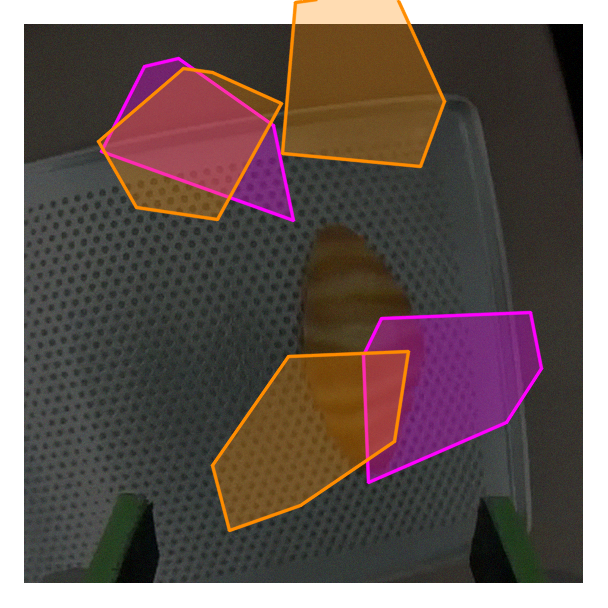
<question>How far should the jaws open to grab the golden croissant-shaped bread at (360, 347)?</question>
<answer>Around 2.8 inches across.</answer>
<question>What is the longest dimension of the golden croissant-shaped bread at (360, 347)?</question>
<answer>Probably 5.5 inches.</answer>
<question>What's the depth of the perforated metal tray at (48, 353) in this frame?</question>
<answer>Maybe 13.0 inches.</answer>
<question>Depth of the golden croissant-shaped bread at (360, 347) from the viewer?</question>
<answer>About 12.0 inches from the camera.</answer>
